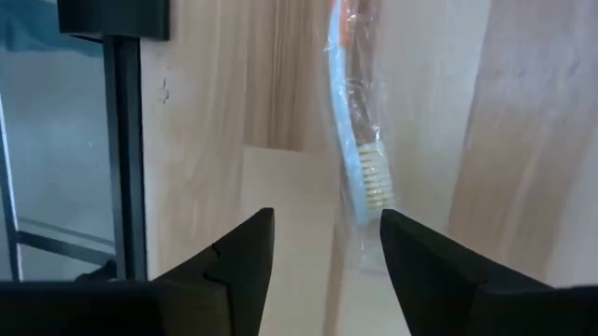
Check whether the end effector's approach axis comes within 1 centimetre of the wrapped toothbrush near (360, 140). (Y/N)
N
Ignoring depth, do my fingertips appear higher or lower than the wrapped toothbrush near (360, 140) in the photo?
lower
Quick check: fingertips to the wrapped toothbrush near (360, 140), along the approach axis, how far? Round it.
2 centimetres
